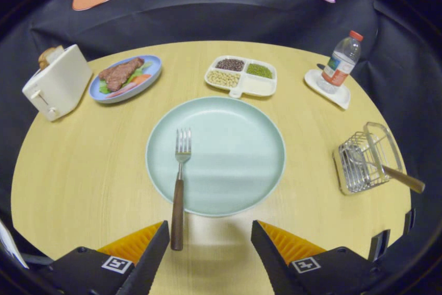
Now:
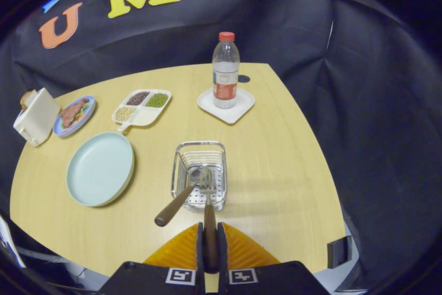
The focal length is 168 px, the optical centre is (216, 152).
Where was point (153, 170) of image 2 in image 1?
[298, 149]
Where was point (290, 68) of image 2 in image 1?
hidden
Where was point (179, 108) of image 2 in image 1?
[287, 84]
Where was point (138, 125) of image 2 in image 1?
[254, 94]
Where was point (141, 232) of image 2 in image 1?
[304, 226]
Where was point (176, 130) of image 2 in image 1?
[300, 107]
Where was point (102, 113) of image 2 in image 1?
[176, 77]
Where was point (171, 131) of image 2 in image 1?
[296, 108]
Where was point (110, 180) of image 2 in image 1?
[242, 163]
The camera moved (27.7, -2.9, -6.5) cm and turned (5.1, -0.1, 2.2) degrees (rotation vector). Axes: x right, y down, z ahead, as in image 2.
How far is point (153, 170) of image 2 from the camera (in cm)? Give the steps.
In image 1: (298, 149)
Lens distortion: too large to triangulate
Estimated depth ≈ 33.4 cm
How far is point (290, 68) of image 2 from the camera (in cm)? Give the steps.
In image 1: hidden, so can't triangulate
Estimated depth ≈ 70.2 cm
